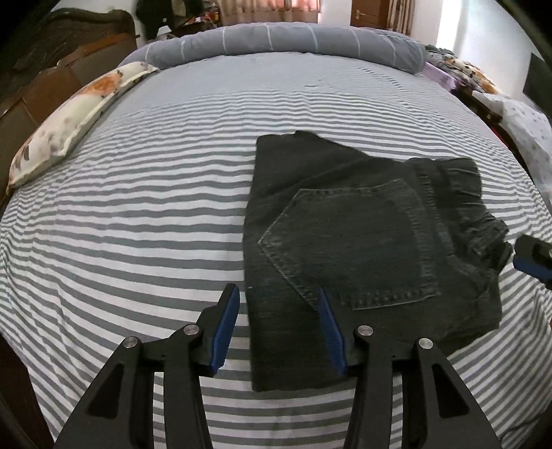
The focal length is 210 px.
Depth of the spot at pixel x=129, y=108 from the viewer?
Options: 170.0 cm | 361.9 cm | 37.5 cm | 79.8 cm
37.5 cm
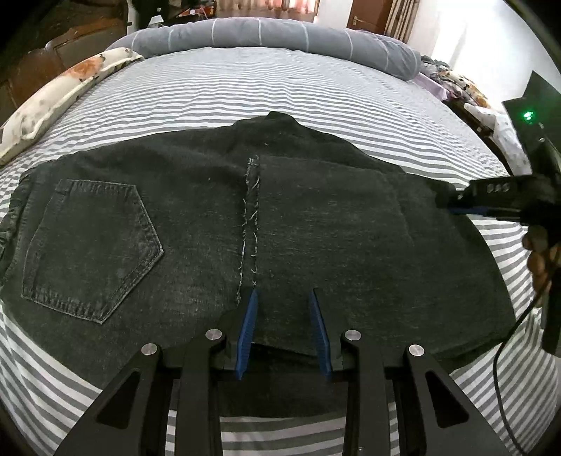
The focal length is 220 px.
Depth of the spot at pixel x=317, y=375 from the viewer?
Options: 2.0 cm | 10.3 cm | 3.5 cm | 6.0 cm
10.3 cm
